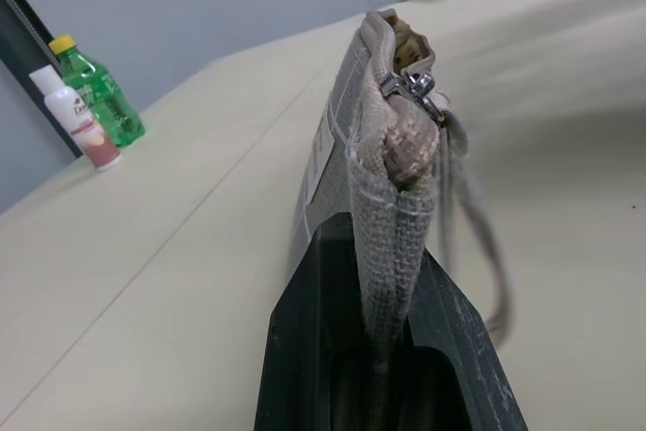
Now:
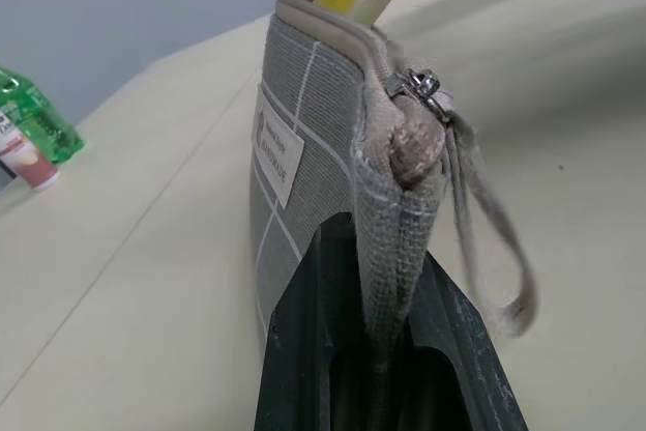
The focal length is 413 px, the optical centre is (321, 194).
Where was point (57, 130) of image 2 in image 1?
[123, 115]
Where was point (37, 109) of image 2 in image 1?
[109, 94]
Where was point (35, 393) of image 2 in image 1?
[86, 360]
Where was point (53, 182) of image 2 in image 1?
[114, 164]
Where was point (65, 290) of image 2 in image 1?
[119, 268]
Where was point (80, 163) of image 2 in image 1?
[140, 149]
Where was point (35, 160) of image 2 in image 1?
[102, 141]
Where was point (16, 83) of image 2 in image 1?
[93, 69]
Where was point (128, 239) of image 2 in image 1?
[181, 227]
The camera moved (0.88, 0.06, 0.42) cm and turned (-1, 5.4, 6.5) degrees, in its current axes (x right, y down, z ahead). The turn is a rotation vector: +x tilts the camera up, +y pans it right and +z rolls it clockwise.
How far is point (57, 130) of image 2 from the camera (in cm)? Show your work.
Match in image 1: (123, 115)
Lens distortion: small
With the camera's turn undone = (123, 115) rotated by (1, -5.4, -6.5) degrees = (63, 130)
Parallax in x = 63 - 57 = 6 px, too small to triangulate
Depth ~ 56.6 cm
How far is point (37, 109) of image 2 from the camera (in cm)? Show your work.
Match in image 1: (109, 94)
Lens distortion: small
With the camera's turn undone = (109, 94) rotated by (1, -5.4, -6.5) degrees = (45, 109)
Parallax in x = 45 - 37 = 8 px, too small to triangulate
Depth ~ 54.3 cm
